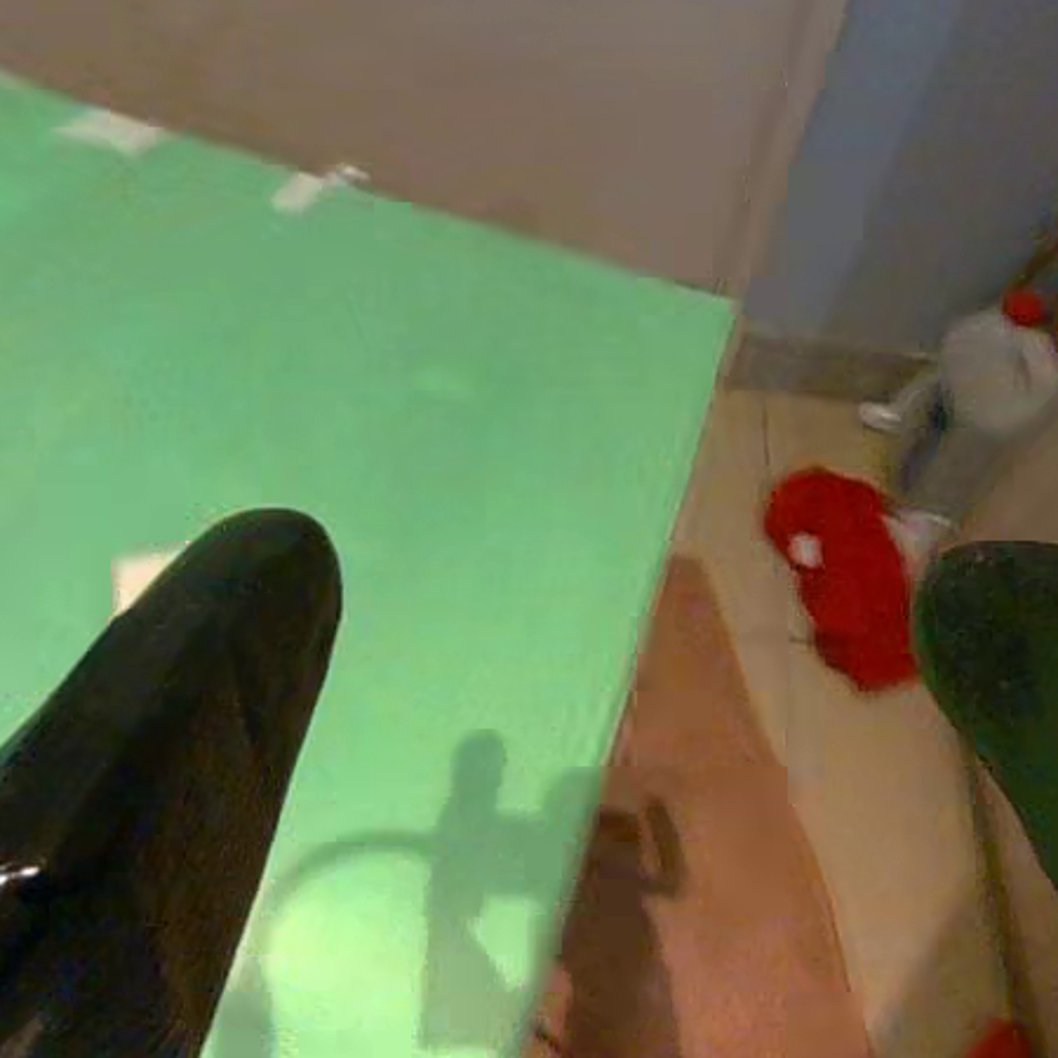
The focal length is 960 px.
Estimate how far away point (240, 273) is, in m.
0.457
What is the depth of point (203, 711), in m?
0.069
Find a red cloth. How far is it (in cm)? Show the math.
Location: (845, 570)
Endpoints: (797, 598), (901, 554)
Apparent size = sqrt((901 - 797)**2 + (598 - 554)**2) = 113 px
Actual size ~ 11.5 cm
Depth = focal length * actual size / apparent size = 960 * 11.5 / 113 = 97.7 cm
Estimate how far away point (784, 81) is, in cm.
89.2
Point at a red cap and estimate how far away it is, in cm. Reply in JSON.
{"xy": [1023, 306], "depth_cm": 91.9}
